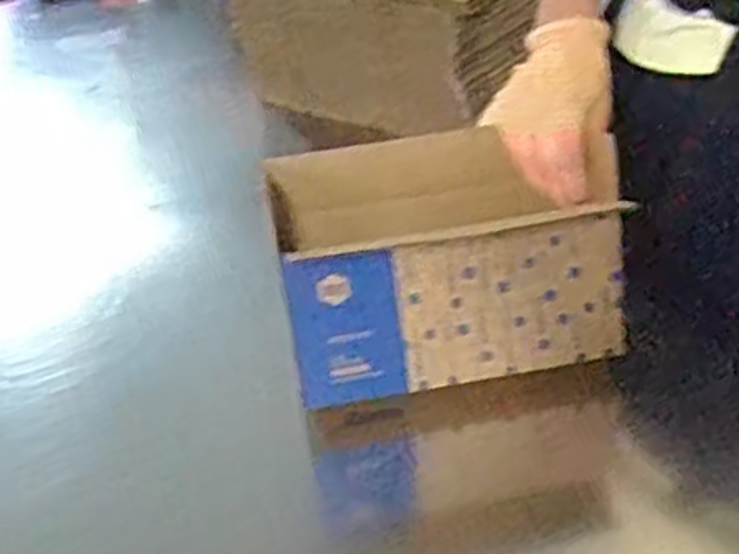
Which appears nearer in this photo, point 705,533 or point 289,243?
point 289,243

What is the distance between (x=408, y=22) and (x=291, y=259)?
444 millimetres

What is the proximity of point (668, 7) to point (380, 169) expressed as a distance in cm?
25.0

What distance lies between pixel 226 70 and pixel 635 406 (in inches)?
54.98

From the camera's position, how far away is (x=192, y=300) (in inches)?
56.54

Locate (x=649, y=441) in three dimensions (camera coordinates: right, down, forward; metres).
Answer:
(0.257, 0.151, 0.911)

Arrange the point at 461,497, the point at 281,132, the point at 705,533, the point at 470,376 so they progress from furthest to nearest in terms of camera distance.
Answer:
1. the point at 281,132
2. the point at 705,533
3. the point at 461,497
4. the point at 470,376

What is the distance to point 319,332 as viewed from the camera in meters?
0.71

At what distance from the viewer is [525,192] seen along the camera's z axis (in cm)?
76.3

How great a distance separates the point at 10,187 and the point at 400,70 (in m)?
1.26

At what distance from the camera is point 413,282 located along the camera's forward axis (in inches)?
27.66

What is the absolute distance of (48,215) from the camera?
2111 mm

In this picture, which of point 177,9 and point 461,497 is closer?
point 461,497

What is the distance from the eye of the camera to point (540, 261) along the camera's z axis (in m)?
0.71

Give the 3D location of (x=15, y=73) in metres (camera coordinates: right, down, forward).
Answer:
(-0.696, -0.401, 1.989)

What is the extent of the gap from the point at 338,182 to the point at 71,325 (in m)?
0.74

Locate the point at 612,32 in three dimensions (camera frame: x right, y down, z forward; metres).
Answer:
(0.197, -0.198, 0.802)

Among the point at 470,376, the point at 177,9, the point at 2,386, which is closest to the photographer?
the point at 470,376

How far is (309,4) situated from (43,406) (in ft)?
2.29

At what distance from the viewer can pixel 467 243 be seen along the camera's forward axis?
69.6 centimetres

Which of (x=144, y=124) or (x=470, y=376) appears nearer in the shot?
(x=470, y=376)

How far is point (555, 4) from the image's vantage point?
2.672ft

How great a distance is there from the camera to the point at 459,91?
1047 mm
